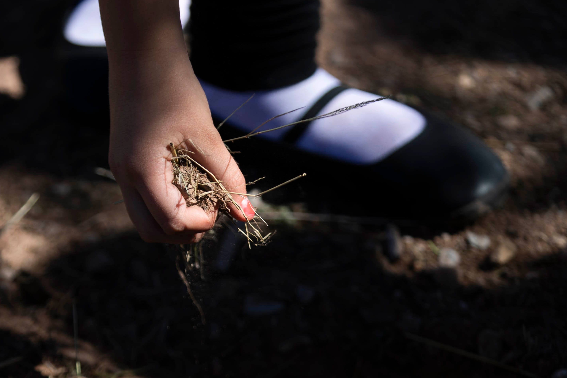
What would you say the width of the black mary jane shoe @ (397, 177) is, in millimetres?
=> 70 millimetres.
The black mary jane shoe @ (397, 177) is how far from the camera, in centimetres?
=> 57.1 centimetres.
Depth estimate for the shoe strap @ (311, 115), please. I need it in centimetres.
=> 57.7 centimetres.
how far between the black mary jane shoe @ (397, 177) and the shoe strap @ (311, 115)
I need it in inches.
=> 2.6 inches.
